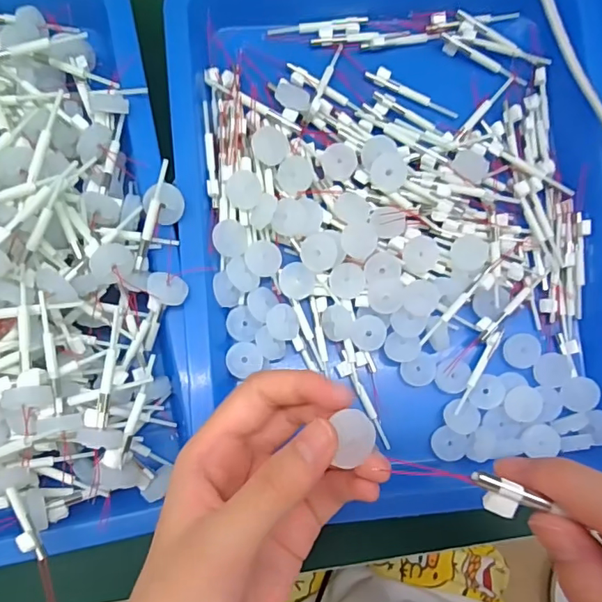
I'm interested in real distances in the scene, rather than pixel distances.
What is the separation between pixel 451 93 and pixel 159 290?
0.23 meters

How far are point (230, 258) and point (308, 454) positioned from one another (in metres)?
0.16

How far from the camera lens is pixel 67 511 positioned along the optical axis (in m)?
0.25

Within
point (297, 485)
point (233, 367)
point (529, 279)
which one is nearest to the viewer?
point (297, 485)

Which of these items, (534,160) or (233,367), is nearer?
(233,367)

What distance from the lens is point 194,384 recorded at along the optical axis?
26.6cm

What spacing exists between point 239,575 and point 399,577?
0.37m

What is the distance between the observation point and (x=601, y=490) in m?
0.13

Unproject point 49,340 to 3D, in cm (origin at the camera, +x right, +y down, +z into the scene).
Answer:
(-11.9, 2.1, 23.5)

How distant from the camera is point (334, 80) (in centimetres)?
34.0

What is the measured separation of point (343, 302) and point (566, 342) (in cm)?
14.2

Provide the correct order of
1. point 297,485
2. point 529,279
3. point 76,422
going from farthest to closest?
point 529,279, point 76,422, point 297,485

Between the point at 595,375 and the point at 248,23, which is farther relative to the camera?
the point at 248,23

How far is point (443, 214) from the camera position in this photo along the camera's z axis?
0.992 feet

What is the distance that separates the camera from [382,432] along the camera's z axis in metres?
0.29

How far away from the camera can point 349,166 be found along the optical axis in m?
0.32

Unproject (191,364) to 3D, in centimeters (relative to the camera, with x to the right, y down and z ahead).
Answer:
(-5.9, 3.7, 26.8)

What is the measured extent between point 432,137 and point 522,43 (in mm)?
97

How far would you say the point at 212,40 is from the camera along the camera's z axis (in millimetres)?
331

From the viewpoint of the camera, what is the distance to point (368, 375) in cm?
30.1

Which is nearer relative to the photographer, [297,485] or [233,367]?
[297,485]

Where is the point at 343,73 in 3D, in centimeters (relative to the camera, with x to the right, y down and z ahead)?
(2.7, -14.0, 34.2)

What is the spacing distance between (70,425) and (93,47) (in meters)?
0.23
